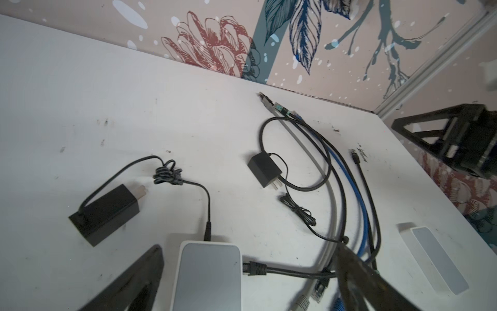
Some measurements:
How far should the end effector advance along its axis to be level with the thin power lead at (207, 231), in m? 0.088 m
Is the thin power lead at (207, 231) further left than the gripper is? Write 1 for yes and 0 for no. 1
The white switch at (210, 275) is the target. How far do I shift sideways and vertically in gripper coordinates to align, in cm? 3.7 cm to the left, then 9.9 cm down
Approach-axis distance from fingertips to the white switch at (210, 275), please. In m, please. 0.047 m
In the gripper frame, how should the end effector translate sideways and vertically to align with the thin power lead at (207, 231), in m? 0.046 m to the left, then 0.087 m down
